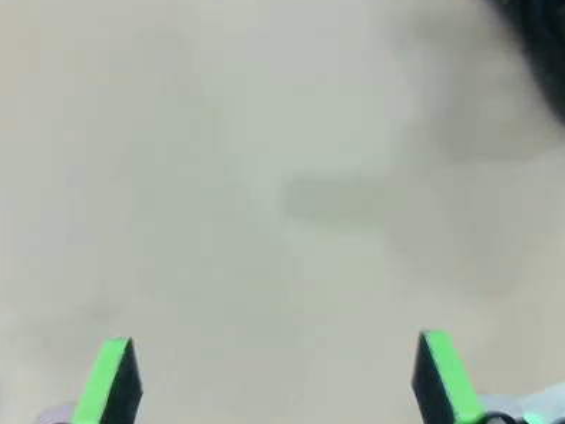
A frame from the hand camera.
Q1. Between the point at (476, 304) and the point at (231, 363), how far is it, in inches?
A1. Roughly 7.3 inches in a straight line.

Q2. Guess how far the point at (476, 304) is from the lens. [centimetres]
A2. The depth is 34.7 centimetres.

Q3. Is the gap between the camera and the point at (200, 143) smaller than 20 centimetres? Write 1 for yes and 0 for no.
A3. 0

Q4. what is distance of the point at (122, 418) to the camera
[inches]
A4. About 4.6 inches from the camera.

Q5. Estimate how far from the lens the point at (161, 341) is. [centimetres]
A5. Estimated at 38.7 centimetres.

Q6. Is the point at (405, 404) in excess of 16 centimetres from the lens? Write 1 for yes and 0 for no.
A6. 1

